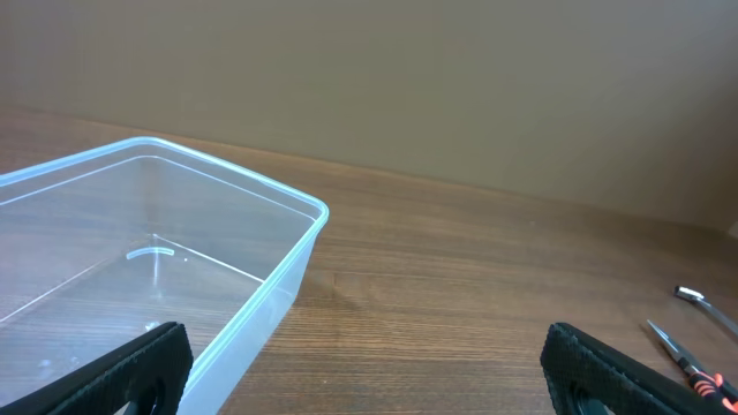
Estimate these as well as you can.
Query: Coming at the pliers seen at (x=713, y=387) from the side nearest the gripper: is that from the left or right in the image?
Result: left
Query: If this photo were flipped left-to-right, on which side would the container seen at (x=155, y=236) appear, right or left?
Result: right
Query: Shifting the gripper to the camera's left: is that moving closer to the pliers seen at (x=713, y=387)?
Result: no
